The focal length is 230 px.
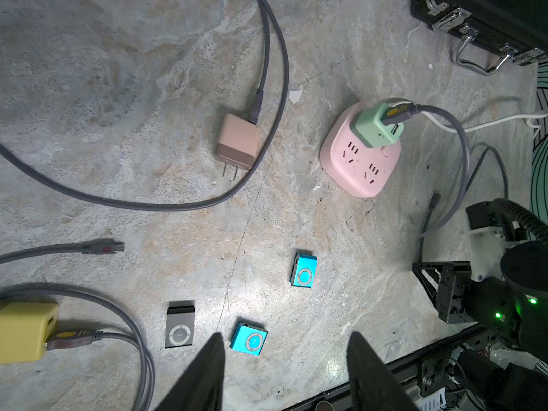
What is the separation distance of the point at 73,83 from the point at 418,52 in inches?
17.45

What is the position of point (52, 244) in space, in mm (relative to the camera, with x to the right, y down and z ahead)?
(-209, 34, 229)

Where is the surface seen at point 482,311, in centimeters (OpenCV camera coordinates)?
(25.1, 11.8, 26.0)

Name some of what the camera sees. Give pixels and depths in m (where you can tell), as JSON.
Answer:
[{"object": "free mini plug", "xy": [103, 247], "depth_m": 0.234}, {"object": "green charger", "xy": [376, 124], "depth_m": 0.245}, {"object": "yellow charger", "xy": [11, 332]}, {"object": "tan charger", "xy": [236, 142], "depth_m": 0.248}, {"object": "pink power strip", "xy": [359, 163], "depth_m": 0.293}]

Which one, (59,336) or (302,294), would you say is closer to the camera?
(59,336)

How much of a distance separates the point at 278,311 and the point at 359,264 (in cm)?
13.7

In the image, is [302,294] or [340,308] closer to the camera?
[302,294]

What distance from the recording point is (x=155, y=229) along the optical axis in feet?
0.834

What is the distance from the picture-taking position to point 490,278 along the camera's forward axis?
10.22 inches

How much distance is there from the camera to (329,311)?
329mm

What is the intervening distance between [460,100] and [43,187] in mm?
579

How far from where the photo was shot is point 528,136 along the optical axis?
0.451 metres

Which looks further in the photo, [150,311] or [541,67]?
[541,67]

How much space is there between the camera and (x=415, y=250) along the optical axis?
37.5 centimetres

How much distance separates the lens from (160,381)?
0.873 ft

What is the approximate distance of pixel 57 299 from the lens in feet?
0.760

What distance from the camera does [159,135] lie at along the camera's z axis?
0.250m

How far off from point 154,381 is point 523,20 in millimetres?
674
